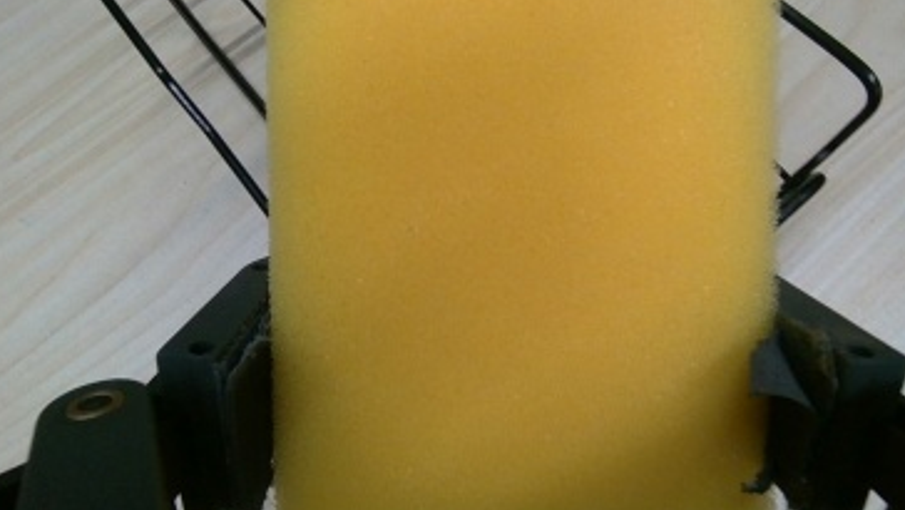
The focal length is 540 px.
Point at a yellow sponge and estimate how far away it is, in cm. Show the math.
Pixel: (523, 247)
Edge pixels: (272, 255), (775, 252)
Span in the image = √((775 − 272)² + (255 − 252)²) = 503 px
Real span ≈ 7.0 cm
Depth = focal length × real span / span in the image = 540 × 7.0 / 503 = 7.5 cm
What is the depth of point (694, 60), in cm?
7.0
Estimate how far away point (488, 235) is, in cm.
7.2
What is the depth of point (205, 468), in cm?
6.9
